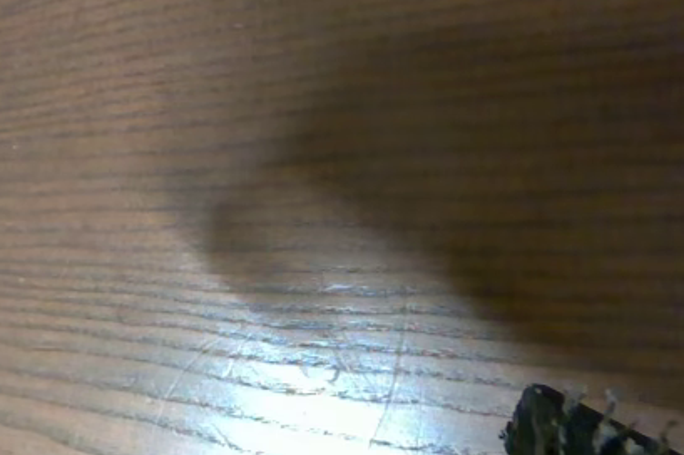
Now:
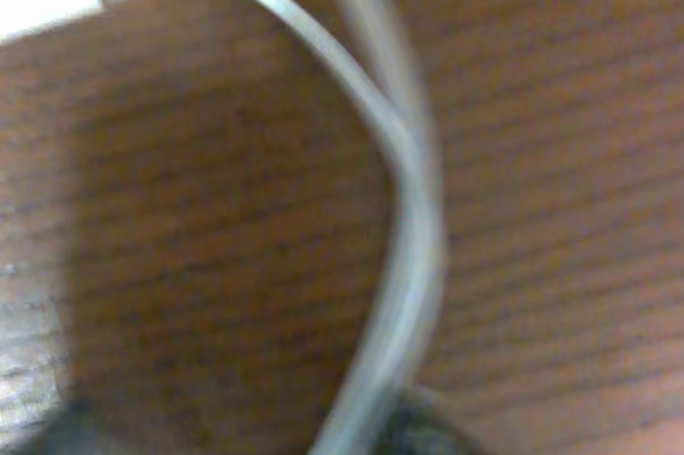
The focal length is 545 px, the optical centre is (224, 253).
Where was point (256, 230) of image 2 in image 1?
[589, 206]
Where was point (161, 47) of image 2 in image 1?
[548, 47]
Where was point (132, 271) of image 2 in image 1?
[470, 217]
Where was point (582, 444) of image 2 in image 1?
out of view
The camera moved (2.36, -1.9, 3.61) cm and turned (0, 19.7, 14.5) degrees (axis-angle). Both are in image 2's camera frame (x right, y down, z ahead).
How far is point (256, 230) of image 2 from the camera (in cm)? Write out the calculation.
Same point in image 1: (589, 206)
Lens distortion: small
With the camera's turn undone = (589, 206) rotated by (0, -19.7, -14.5) degrees = (344, 157)
Parallax in x = 344 − 256 = 88 px
Pixels from centre = 344 − 224 = 120 px
Depth = (focal length × move right − pixels from centre × move ahead) ÷ parallax = (545 × 2.36 − 120 × 3.61) ÷ 88 = (1286.2 − 433.2) ÷ 88 = 853 ÷ 88 = 9.7 cm
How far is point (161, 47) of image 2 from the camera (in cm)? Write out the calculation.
Same point in image 1: (548, 47)
Lens distortion: small
With the camera's turn undone = (548, 47) rotated by (0, -19.7, -14.5) degrees = (280, 25)
Parallax in x = 280 − 161 = 119 px
Pixels from centre = 280 − 224 = 56 px
Depth = (focal length × move right − pixels from centre × move ahead) ÷ parallax = (545 × 2.36 − 56 × 3.61) ÷ 119 = (1286.2 − 202.16) ÷ 119 = 1084.04 ÷ 119 = 9.1 cm
